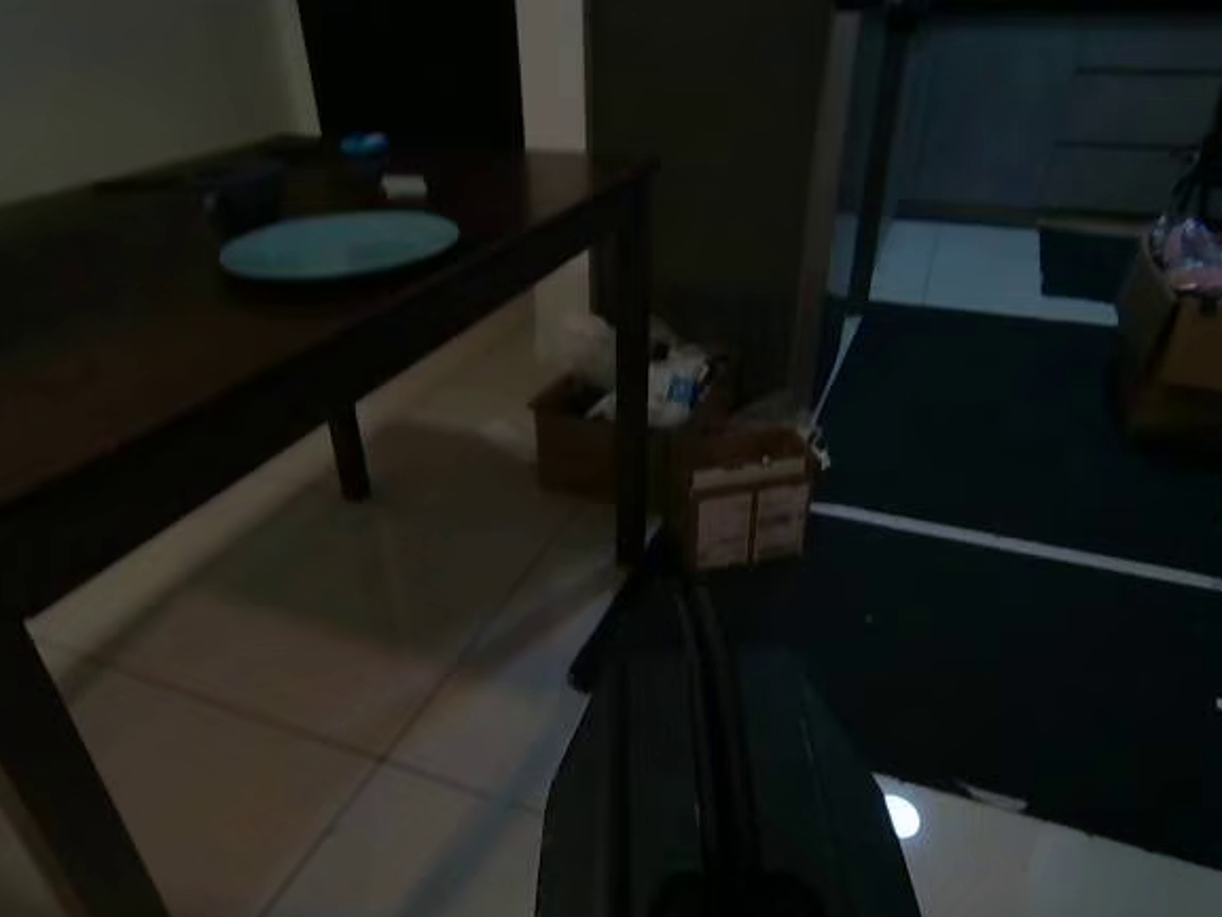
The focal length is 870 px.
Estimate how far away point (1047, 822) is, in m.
1.02
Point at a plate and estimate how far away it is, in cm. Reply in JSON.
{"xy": [361, 234], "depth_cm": 85.0}
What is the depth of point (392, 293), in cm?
71.8
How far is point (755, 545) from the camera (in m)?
1.46
